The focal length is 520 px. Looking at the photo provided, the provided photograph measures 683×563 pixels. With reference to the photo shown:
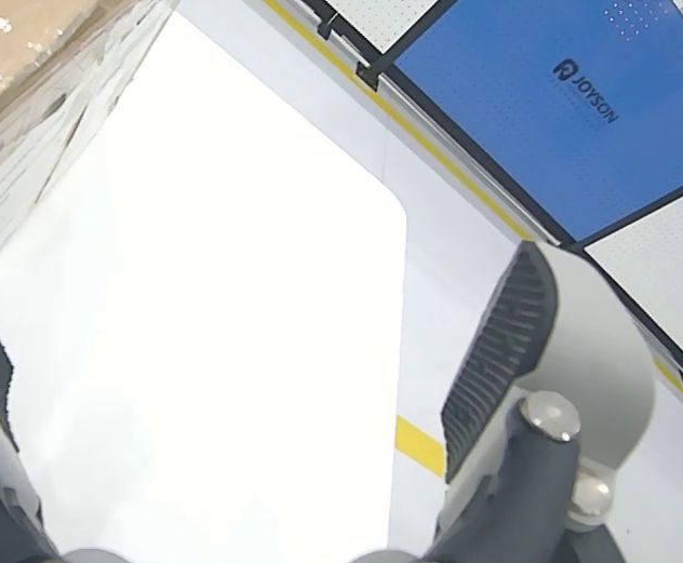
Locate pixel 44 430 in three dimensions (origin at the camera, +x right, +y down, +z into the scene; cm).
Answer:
(-14.0, 7.3, 23.6)

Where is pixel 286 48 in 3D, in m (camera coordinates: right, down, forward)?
(-0.217, -0.878, 1.947)

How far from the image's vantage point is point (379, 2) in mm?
2228

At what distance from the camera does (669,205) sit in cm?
279.9

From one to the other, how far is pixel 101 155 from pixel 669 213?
3088 millimetres

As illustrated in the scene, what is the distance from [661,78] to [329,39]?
146.8cm

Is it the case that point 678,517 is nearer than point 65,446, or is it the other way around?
point 65,446

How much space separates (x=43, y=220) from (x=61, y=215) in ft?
0.04

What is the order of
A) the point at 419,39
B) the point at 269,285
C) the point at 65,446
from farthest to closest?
the point at 419,39
the point at 269,285
the point at 65,446

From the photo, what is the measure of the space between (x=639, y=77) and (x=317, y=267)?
2.50 meters

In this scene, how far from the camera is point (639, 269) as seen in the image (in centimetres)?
307.6

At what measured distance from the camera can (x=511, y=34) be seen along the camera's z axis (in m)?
2.29

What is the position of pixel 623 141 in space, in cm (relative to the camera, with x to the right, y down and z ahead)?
(132.9, -64.6, 261.3)

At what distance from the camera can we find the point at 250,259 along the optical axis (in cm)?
38.0

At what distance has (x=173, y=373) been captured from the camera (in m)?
0.30

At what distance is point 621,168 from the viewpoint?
272.1 centimetres

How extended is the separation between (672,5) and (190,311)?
2.55m

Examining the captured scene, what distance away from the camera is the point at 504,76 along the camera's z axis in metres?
2.44

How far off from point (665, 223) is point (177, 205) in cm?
307.1

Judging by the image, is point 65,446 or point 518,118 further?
point 518,118

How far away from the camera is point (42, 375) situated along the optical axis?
245 mm

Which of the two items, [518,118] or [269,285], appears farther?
[518,118]

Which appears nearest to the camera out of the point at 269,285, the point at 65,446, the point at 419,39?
the point at 65,446
